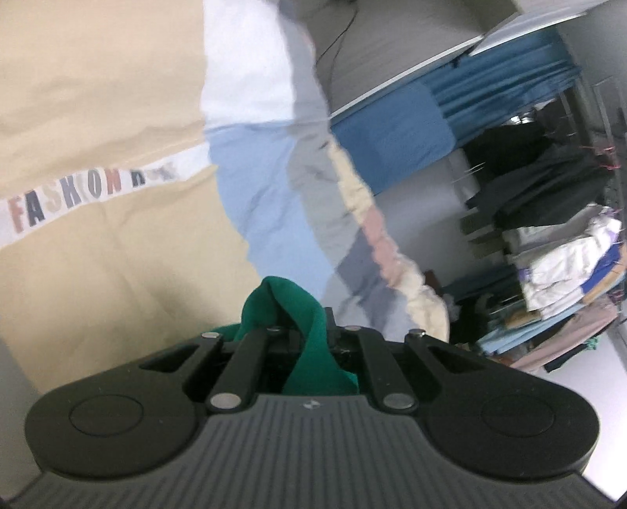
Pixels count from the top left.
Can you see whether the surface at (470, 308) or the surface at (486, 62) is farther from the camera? surface at (470, 308)
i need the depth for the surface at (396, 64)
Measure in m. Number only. 1.22
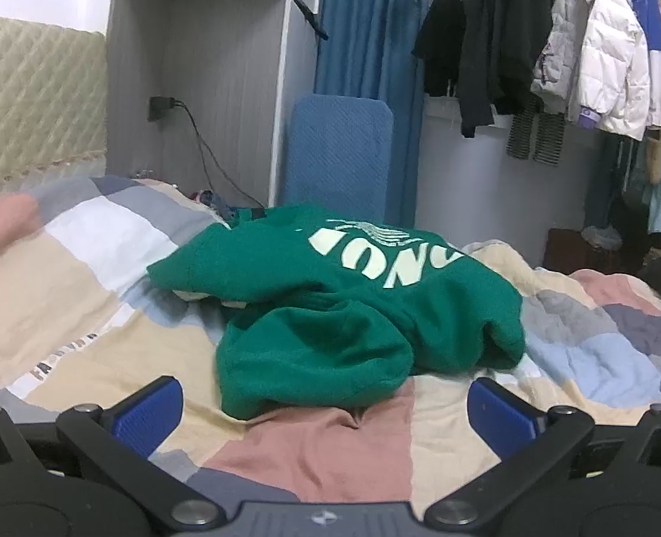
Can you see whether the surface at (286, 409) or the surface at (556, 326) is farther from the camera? surface at (556, 326)
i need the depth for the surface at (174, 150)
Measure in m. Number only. 1.77
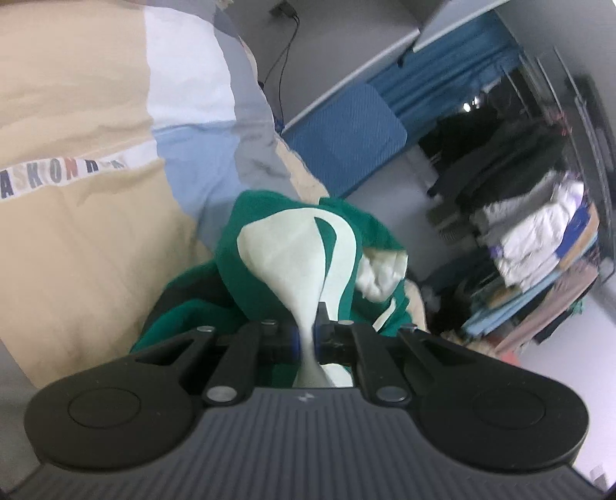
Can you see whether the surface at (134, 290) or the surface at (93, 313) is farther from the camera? surface at (134, 290)
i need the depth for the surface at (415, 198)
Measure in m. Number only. 2.51
